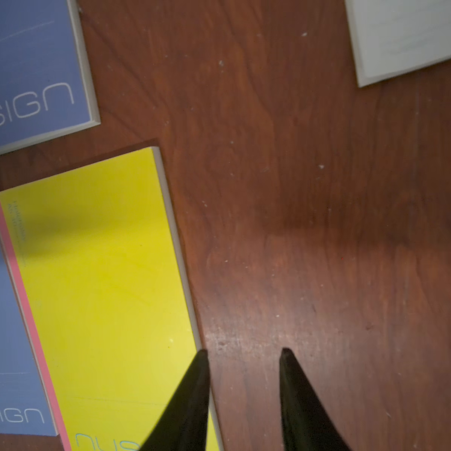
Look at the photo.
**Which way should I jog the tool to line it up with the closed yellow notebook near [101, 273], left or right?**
Hmm, left.

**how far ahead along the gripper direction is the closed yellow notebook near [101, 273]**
It's 7.5 centimetres.

